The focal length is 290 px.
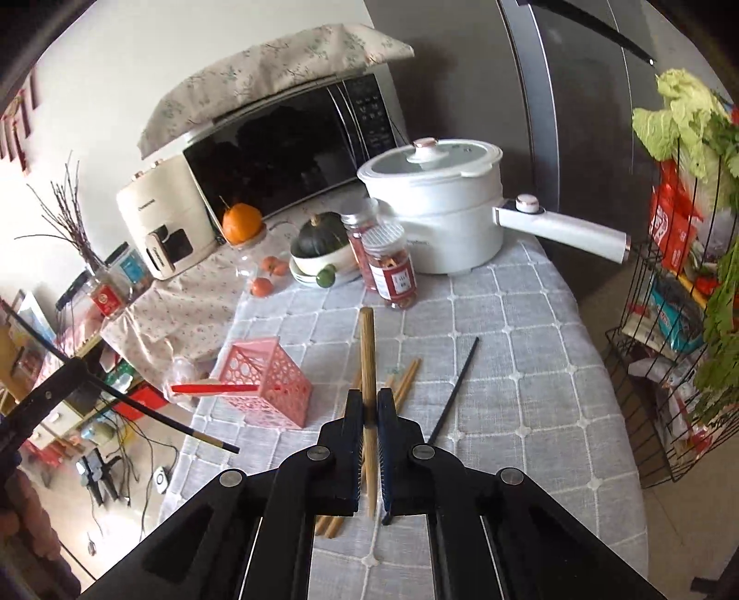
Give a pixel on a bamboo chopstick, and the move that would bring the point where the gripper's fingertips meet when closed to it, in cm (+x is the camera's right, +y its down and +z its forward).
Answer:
[367,351], offset (-0.3, -2.4, 0.4)

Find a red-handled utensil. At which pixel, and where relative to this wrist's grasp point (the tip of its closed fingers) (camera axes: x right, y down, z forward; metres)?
(213, 389), offset (-0.165, 0.030, 0.127)

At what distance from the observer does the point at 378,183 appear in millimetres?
358

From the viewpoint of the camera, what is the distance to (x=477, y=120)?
0.485 meters

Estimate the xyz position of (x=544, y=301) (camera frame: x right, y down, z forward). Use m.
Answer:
(0.243, -0.034, 0.347)

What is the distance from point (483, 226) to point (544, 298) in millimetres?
136

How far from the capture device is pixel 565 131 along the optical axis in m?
0.325

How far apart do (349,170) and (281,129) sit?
0.183m

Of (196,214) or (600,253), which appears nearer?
(600,253)

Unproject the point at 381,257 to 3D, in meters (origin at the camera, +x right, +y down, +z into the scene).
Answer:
(0.013, -0.087, 0.358)

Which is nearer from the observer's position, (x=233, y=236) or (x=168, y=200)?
(x=233, y=236)

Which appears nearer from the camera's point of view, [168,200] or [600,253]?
[600,253]

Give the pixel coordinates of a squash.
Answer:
(319, 244)

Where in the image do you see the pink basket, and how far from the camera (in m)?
(266, 383), 0.270 m

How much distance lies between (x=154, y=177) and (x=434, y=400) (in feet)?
2.385

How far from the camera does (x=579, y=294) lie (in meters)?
0.646

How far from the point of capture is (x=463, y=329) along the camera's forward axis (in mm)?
361

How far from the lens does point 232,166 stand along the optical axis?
47.0cm

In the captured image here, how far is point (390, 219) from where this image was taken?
388mm

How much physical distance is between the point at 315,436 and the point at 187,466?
218 millimetres

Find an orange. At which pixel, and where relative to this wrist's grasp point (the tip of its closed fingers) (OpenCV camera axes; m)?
[241,221], offset (-0.233, -0.221, 0.318)

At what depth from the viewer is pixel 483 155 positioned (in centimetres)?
33.6

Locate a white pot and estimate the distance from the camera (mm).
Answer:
(439, 203), 342 mm
